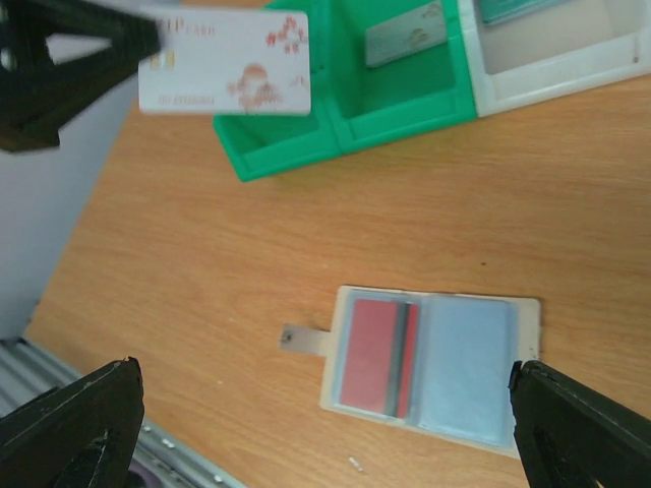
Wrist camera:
- Adding atmospheric haze in post, where far objects fade toward gray, which of the grey card at pixel 405,34 or the pale blue card at pixel 463,364 would keep more of its original color? Return JSON.
- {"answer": "the pale blue card"}
- Suppose a leash fixed at the camera lets a toy go as far as the grey card at pixel 405,34 at most. Could the toy get to the pale blue card at pixel 463,364? Return JSON.
- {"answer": "yes"}
- Suppose a half-photo thumbnail must exclude the part of the white open tray at pixel 554,71. Which half, right or left, should it show? Return JSON.
- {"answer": "left"}
